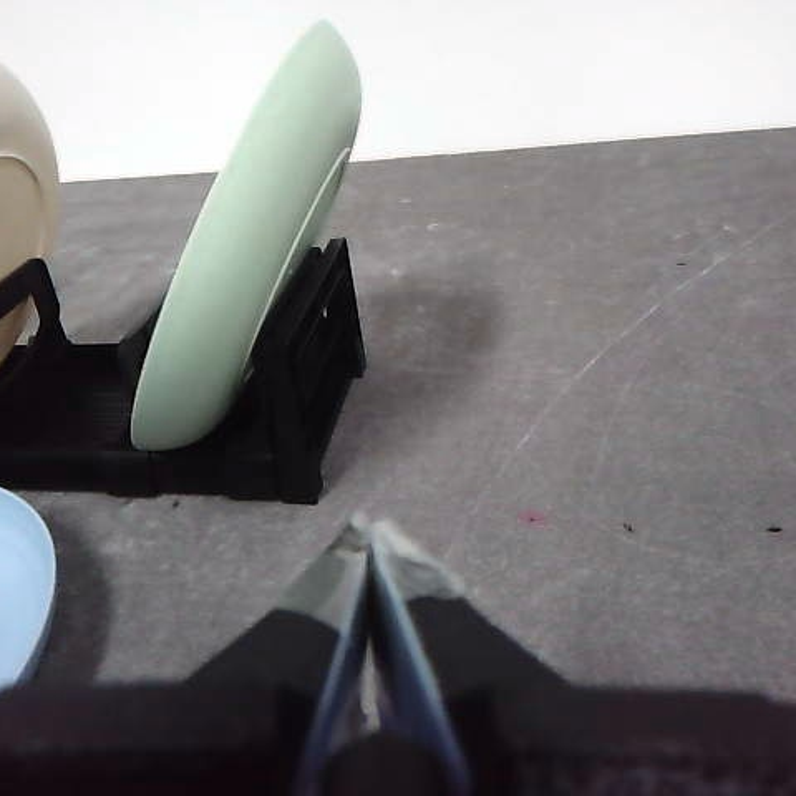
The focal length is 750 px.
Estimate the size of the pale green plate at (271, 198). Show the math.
Physical size ≈ 17.6 cm
Opposite edges: (146, 448), (346, 49)
Apparent size = √((346 - 146)² + (448 - 49)²) = 446 px
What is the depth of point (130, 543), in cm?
32.6
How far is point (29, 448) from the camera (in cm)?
35.8
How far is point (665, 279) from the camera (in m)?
0.465
